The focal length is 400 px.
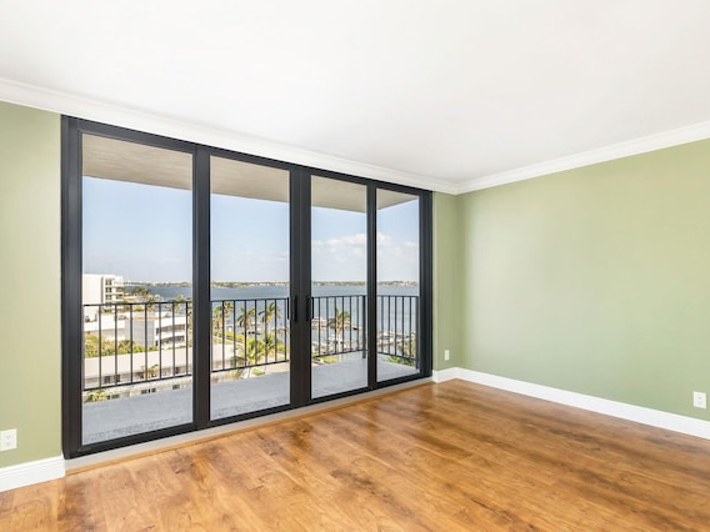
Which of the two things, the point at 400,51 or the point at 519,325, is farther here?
the point at 519,325

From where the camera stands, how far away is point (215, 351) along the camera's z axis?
15.3 ft

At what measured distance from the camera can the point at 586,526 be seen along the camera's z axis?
2059 mm

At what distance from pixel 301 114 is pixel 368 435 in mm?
2588

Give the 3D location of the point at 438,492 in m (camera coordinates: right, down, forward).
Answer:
(0.49, 1.35, 2.38)

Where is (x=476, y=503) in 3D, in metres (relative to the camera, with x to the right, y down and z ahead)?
(0.69, 1.35, 2.26)

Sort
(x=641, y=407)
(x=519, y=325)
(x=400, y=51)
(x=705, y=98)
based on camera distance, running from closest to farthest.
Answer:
(x=400, y=51), (x=705, y=98), (x=641, y=407), (x=519, y=325)

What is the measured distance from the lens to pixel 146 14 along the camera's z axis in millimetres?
1778

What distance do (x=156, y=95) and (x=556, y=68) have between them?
8.09 feet

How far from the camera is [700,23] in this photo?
190cm

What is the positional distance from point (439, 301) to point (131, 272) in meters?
3.43

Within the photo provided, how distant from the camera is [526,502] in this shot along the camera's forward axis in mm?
2277

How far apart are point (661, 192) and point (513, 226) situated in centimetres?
141

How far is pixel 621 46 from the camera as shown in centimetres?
208

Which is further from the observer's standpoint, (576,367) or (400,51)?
(576,367)

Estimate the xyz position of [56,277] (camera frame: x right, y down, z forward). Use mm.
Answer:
(-1930, 76, 2507)

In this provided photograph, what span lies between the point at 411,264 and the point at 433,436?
88.8 inches

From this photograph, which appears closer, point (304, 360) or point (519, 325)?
point (304, 360)

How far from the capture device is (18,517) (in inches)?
81.7

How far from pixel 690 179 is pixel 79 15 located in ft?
14.2

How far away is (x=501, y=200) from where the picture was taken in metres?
4.72

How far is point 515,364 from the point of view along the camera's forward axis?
14.9ft

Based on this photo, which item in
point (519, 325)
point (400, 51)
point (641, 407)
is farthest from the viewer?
point (519, 325)
